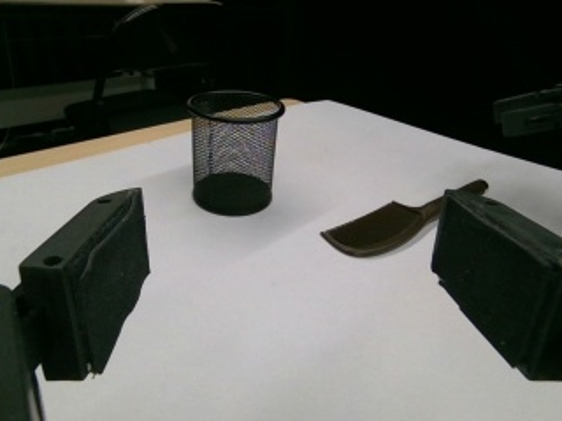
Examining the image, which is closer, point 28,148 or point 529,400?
point 529,400

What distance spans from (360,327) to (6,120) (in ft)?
5.523

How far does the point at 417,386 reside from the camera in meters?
0.231

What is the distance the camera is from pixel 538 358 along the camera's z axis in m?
0.078

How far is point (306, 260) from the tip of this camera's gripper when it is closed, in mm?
214

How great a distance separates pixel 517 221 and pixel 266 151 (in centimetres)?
27.6

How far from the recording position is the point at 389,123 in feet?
2.189

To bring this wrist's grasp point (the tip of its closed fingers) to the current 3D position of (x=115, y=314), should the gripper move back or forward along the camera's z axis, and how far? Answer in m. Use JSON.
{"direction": "back", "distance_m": 0.030}

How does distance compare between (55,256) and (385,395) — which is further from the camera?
(385,395)

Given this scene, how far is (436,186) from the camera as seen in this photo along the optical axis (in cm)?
47.2

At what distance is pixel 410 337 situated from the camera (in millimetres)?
263

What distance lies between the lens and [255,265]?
0.310m

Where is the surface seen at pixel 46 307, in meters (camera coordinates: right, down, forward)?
(-0.042, 0.018, 0.066)

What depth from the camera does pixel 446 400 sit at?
0.225 metres

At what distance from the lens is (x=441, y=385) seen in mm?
234

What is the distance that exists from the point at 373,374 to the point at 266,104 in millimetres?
261

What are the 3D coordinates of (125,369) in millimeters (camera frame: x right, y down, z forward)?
(-91, 93, 218)

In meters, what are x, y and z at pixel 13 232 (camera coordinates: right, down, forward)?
(-0.229, 0.019, 0.312)

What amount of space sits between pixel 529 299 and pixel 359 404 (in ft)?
0.551

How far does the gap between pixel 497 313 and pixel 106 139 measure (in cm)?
55.7

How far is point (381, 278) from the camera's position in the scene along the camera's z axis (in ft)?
1.032

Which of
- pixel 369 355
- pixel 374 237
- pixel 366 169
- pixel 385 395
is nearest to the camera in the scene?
pixel 385 395

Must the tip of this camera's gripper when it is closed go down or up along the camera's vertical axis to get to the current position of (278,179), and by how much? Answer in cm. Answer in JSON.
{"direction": "up", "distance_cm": 4.2}

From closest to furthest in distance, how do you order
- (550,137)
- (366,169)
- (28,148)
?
(366,169) < (550,137) < (28,148)

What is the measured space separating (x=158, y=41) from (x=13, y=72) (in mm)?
1079

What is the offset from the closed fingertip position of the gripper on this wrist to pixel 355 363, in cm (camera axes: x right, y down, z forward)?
(4.1, 9.0, 12.7)

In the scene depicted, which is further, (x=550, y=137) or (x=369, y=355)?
(x=550, y=137)
